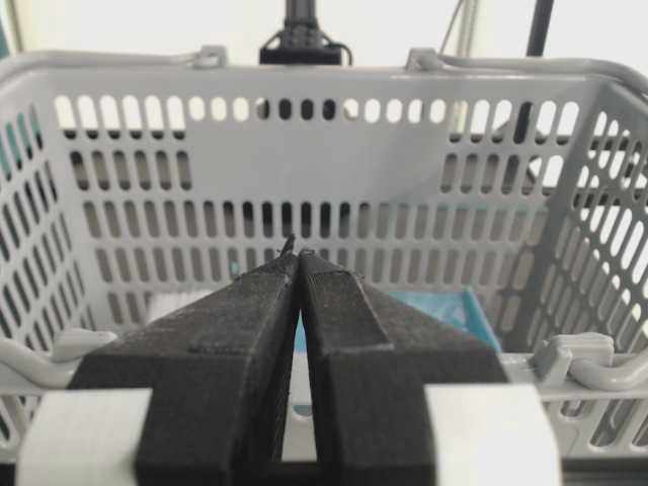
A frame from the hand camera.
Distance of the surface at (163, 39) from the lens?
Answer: Roughly 98.5 centimetres.
